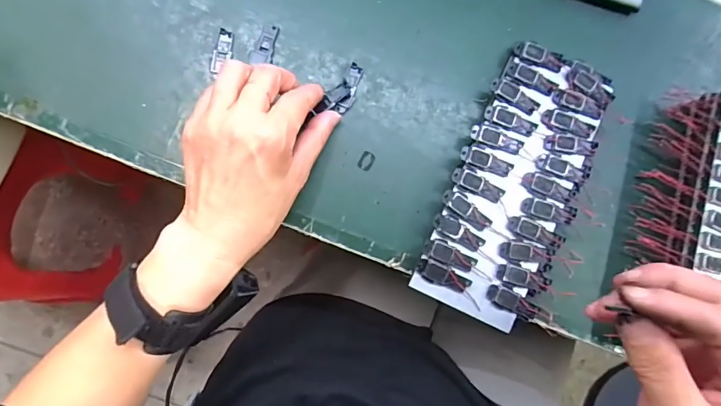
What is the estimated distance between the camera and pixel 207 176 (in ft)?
0.880

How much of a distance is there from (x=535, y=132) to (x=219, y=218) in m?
0.236

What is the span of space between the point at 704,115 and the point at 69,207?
1163 millimetres

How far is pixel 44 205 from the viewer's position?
3.281 feet

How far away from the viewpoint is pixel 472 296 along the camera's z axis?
31.3 cm

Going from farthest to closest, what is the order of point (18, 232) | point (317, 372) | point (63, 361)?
point (18, 232) > point (317, 372) > point (63, 361)

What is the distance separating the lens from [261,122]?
0.864 ft

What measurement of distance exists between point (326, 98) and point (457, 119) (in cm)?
10.3

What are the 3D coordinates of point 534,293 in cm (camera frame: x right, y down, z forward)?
(13.1, 6.8, 32.5)

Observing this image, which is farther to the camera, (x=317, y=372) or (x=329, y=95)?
(x=317, y=372)

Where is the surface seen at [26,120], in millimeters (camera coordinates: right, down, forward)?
(-245, -61, 316)

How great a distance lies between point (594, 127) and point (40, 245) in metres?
1.122

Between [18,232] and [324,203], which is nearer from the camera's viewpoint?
[324,203]

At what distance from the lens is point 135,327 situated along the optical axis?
25.4cm

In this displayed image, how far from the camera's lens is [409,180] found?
334 mm

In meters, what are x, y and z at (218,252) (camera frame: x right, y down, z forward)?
(-0.089, 0.031, 0.271)

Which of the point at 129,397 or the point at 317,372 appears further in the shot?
the point at 317,372

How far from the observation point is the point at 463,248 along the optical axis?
0.314 metres

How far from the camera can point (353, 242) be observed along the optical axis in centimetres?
32.7

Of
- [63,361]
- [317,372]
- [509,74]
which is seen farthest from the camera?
[317,372]

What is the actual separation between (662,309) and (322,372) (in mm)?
268

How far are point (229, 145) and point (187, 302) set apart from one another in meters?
0.102

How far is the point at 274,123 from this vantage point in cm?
26.5
